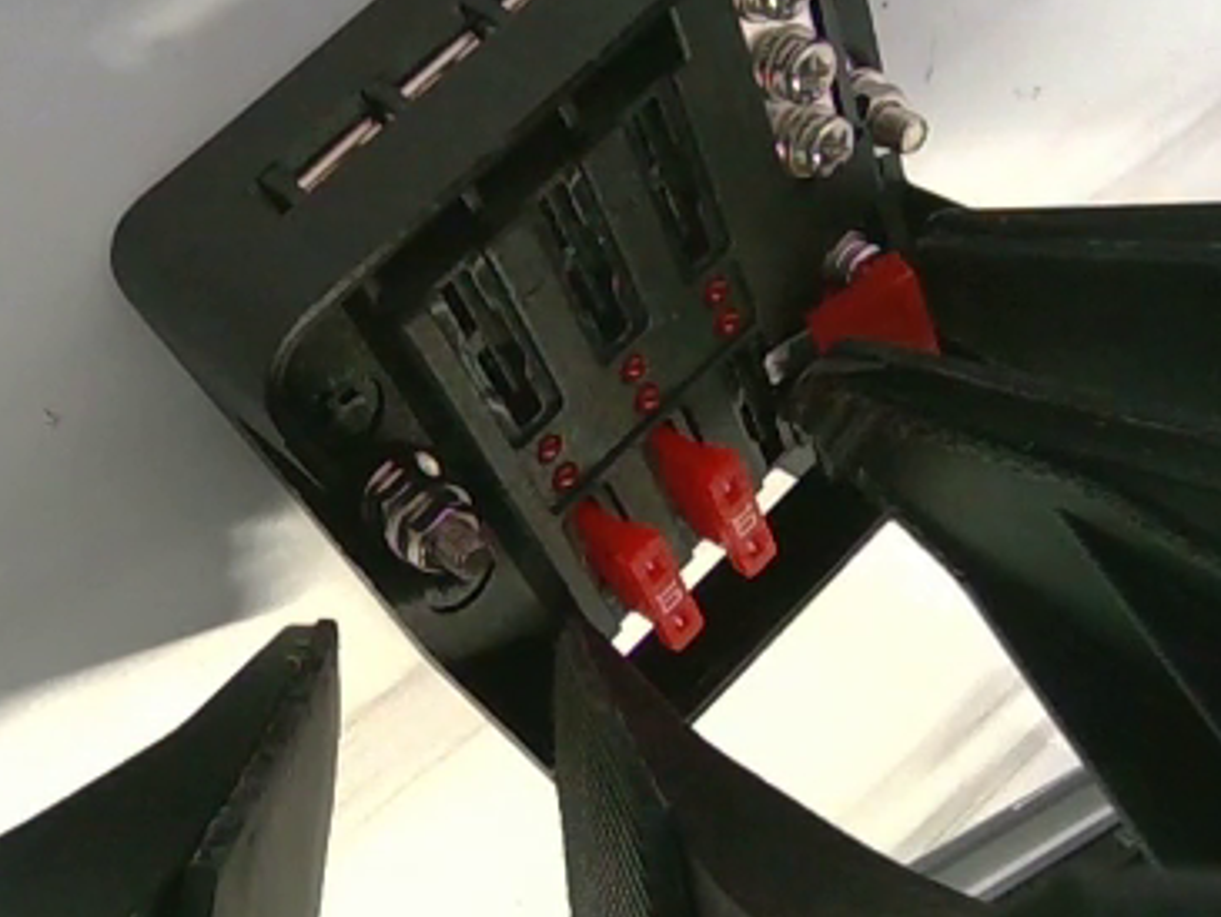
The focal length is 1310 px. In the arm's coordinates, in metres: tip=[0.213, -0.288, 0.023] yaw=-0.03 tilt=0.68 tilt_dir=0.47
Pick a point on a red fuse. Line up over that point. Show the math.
Red fuse: at (627, 550)
Going straight down, the gripper lands at: (373, 621)
Gap right in the image: about 0.024 m
Gap up in the image: about 0.011 m
Image right, in the arm's axes = (cos(yaw), sin(yaw)) = (cos(-0.03), sin(-0.03)) = (1.000, -0.030)
Image up, in the arm's axes = (-sin(yaw), cos(yaw)) = (0.030, 1.000)
Move = gap right * image right + gap up * image up = 0.024 * (1.000, -0.030) + 0.011 * (0.030, 1.000) = (0.024, 0.010) m
Goal = tip + move = (0.213, -0.288) + (0.024, 0.010) = (0.237, -0.278) m
Length of the move = sqrt(0.024^2 + 0.010^2) = 0.026 m
Lined up before moving (within 0.02 m)? 0.026 >= 0.02, so no
